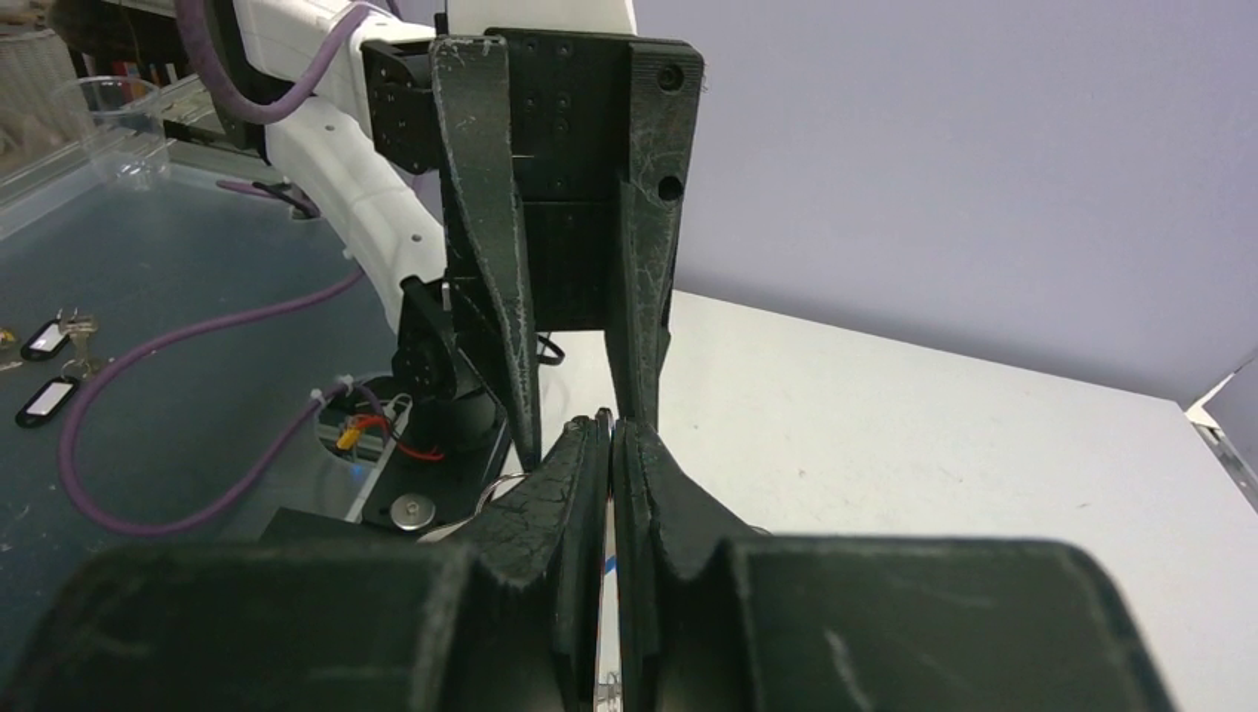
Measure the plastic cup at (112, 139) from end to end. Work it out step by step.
Real size ≈ 11.5 cm
Opposite edges: (104, 76), (119, 185)
Size in pixels = √((119 - 104)² + (185 - 76)²) = 110 px
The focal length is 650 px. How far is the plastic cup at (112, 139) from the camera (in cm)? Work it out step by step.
Depth = focal length · real size / size in pixels = 650 · 11.5 / 110 = 68.0 cm
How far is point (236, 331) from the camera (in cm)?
54.9
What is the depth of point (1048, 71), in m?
0.541
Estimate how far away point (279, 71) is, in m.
0.422
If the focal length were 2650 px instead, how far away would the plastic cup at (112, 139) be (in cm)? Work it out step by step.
Depth = focal length · real size / size in pixels = 2650 · 11.5 / 110 = 277.0 cm
